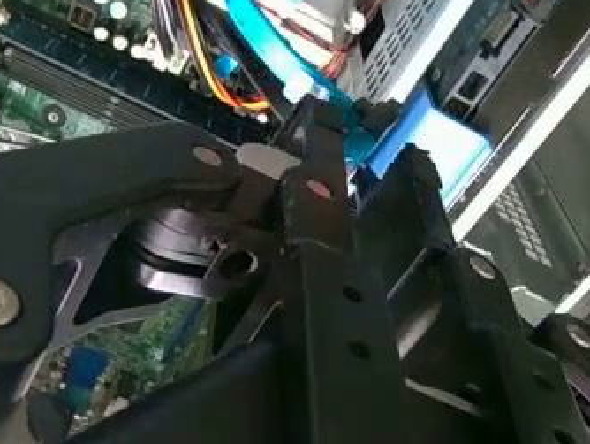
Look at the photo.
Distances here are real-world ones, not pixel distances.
dist the spot at (x=149, y=183) to the spot at (x=292, y=354) = 3.3 cm
measured depth of the spot at (x=96, y=213) = 8.8 cm
the spot at (x=292, y=354) depth = 8.2 cm
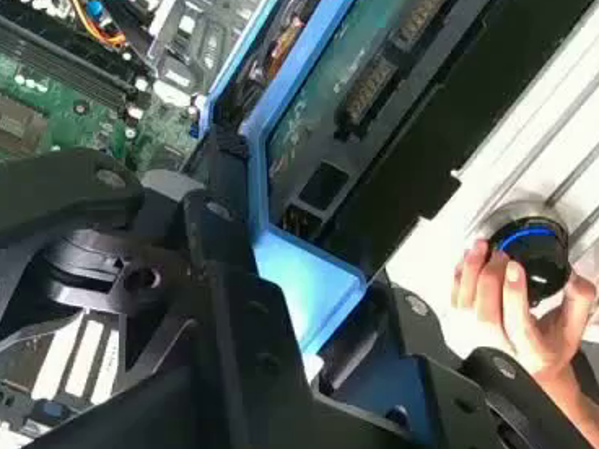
dist the spot at (x=267, y=147) to the spot at (x=145, y=230) = 4.6 cm
measured depth of the spot at (x=420, y=100) = 11.8 cm
the spot at (x=43, y=46) depth = 41.4 cm
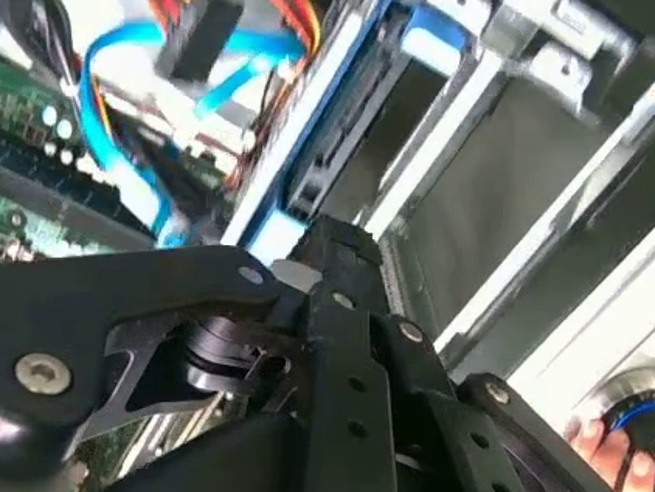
dist the spot at (x=218, y=295) to the spot at (x=332, y=304) = 2.4 cm
measured depth of the spot at (x=466, y=312) = 20.7 cm
the spot at (x=478, y=349) depth = 20.6 cm
